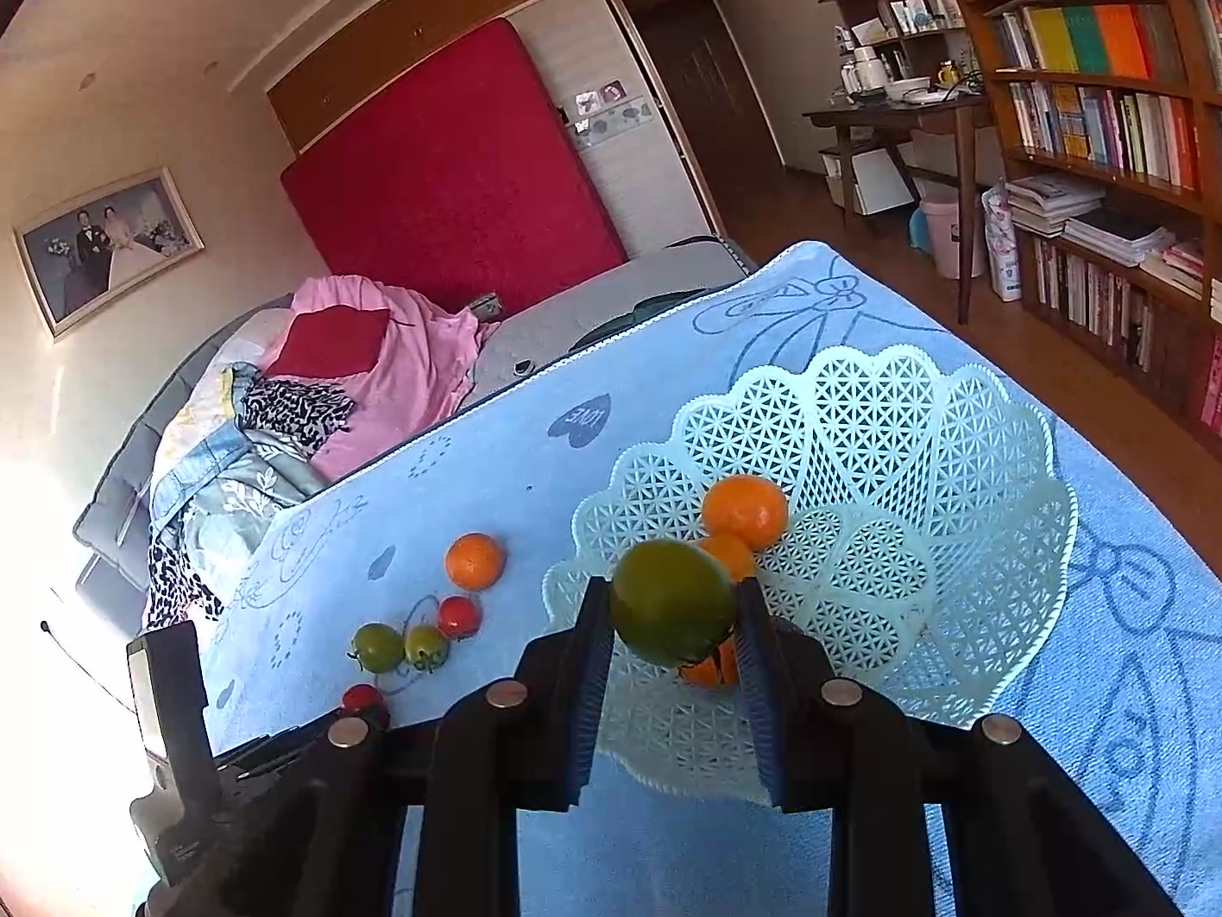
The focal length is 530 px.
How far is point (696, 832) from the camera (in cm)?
16.8
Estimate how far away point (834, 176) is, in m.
2.607
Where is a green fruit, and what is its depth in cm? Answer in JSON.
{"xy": [673, 602], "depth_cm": 10.6}
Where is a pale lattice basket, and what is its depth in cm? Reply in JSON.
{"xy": [952, 501], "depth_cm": 21.1}
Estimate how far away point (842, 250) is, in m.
2.482
